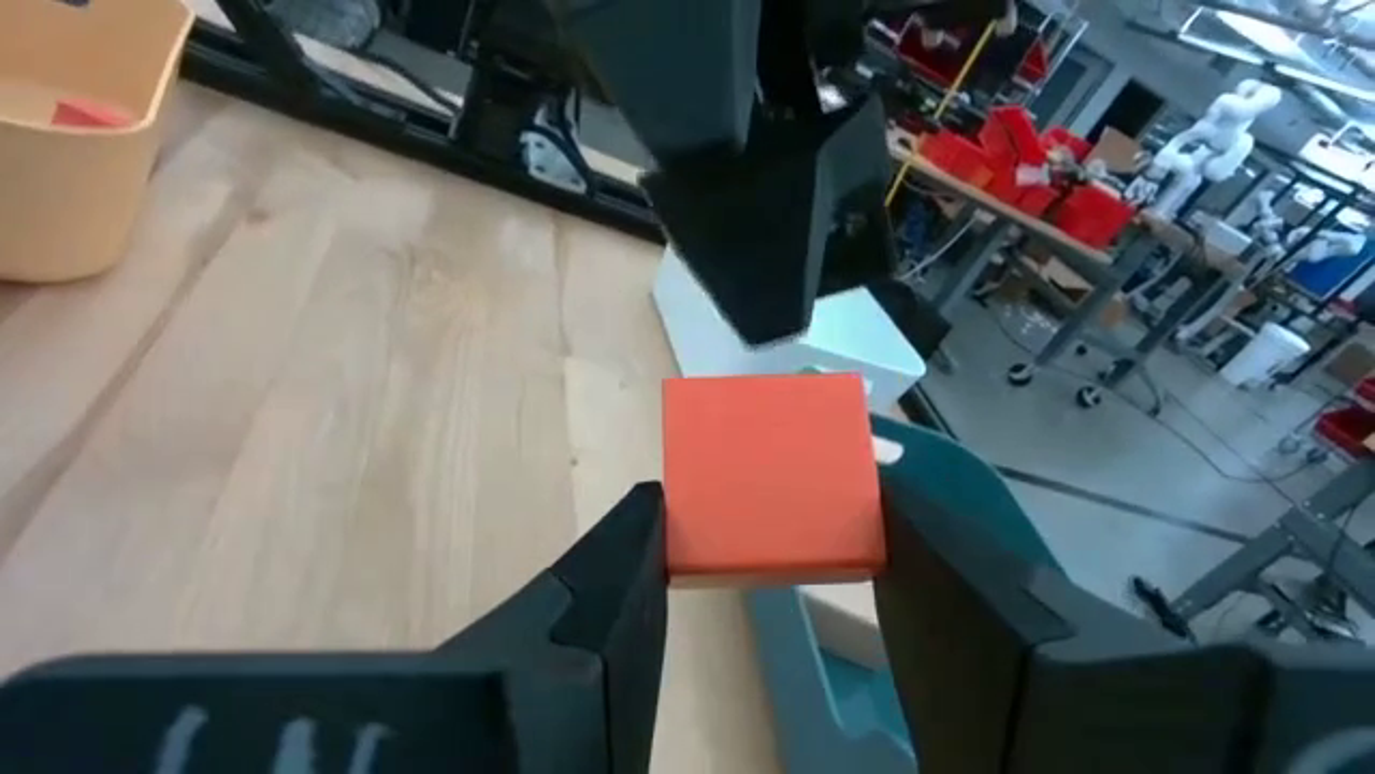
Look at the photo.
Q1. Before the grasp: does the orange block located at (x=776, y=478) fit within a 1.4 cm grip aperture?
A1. nope

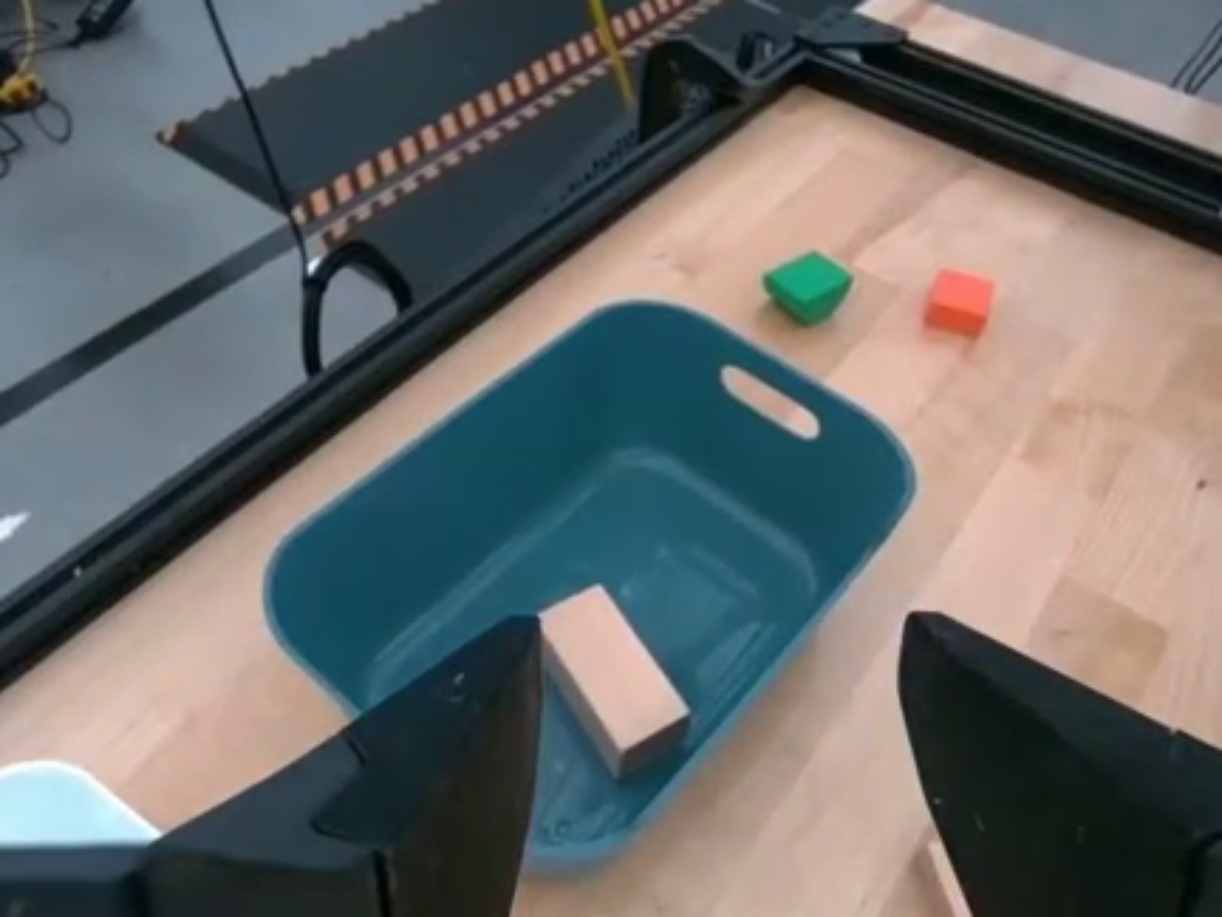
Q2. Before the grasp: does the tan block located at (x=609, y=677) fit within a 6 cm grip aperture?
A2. yep

